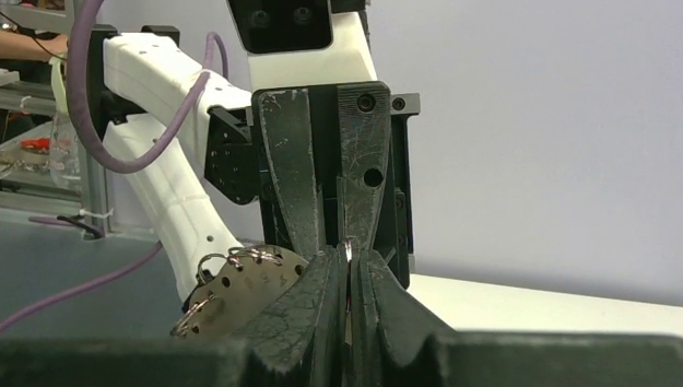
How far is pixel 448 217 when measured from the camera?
2.434 feet

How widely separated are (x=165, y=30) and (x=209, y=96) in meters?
0.156

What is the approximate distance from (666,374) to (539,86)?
0.687 m

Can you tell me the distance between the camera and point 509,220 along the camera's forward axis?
74.2 cm

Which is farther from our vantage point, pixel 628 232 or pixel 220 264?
pixel 628 232

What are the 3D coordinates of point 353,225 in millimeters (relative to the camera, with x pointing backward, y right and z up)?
(-183, 5, -12)

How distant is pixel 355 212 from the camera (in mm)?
185

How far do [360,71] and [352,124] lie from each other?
3.2 cm

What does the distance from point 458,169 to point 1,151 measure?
0.841 metres

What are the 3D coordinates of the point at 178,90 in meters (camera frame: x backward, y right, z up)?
(-0.400, -0.135, 0.086)

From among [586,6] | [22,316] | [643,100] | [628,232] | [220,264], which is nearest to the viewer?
[220,264]

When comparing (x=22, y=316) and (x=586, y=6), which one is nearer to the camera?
(x=22, y=316)

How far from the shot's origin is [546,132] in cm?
67.7

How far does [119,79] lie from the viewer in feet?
1.477

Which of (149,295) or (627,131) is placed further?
(627,131)

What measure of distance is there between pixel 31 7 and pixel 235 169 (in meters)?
0.612

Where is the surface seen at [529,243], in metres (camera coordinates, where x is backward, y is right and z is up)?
(-0.761, 0.307, -0.081)

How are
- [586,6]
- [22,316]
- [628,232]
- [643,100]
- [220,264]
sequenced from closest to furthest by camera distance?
[220,264], [22,316], [586,6], [643,100], [628,232]

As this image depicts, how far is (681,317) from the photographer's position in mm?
763

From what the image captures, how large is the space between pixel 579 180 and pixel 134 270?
2.195 ft

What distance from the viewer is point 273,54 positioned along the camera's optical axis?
0.698 ft

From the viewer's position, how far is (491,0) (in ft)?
1.972

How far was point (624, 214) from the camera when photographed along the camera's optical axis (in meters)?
0.734
